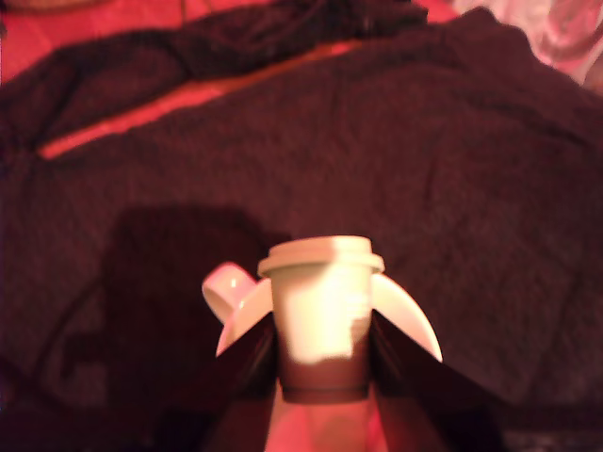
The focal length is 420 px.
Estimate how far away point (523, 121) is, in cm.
33.5
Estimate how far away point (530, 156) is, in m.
0.314
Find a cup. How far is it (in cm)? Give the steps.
Location: (318, 275)
Edges: (320, 237), (325, 402)
Size in pixels = sqrt((325 - 320)^2 + (402 - 237)^2) = 165 px
True size: about 4.0 cm
Depth = focal length * true size / size in pixels = 420 * 4.0 / 165 = 10.2 cm
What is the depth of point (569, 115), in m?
0.337
